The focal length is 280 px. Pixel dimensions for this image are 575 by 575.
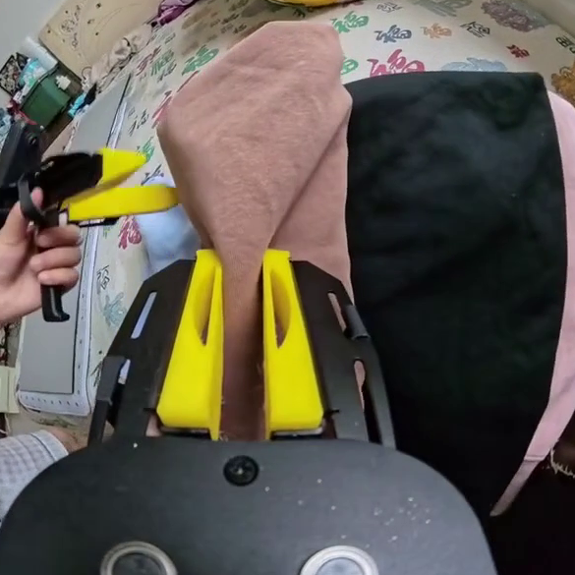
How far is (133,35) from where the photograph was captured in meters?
1.148

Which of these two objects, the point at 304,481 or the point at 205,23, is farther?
the point at 205,23

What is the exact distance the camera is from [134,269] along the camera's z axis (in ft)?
2.002

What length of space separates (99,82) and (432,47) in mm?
2028

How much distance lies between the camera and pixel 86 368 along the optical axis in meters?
0.608

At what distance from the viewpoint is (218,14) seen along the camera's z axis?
0.899 m

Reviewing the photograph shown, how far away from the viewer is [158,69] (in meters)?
0.953

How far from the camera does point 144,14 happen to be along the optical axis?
121.3 centimetres

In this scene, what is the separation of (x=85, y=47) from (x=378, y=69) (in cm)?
244.5

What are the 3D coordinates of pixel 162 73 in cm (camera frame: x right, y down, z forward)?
(-53.4, -95.3, 90.9)

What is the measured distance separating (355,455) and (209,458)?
3.0cm

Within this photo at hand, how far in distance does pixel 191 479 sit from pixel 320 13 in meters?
1.084

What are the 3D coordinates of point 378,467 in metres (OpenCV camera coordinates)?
(0.020, 0.038, 0.051)

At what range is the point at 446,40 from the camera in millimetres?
441

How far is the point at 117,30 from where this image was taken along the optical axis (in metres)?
1.259

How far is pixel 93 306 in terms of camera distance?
65.1cm

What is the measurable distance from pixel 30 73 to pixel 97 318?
2.348 meters

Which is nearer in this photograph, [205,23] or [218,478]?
[218,478]

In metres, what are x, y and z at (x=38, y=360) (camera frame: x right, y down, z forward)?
(-0.832, 0.281, 0.685)

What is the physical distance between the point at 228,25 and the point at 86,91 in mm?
1364
